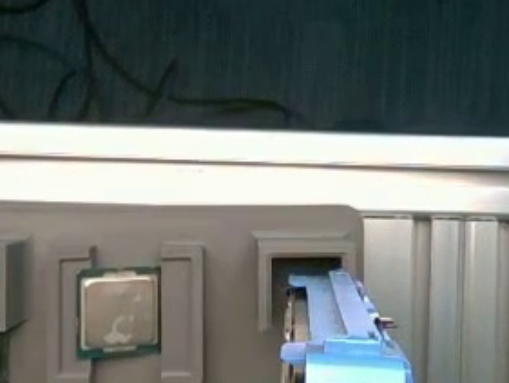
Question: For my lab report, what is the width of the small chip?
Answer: 3.2 cm

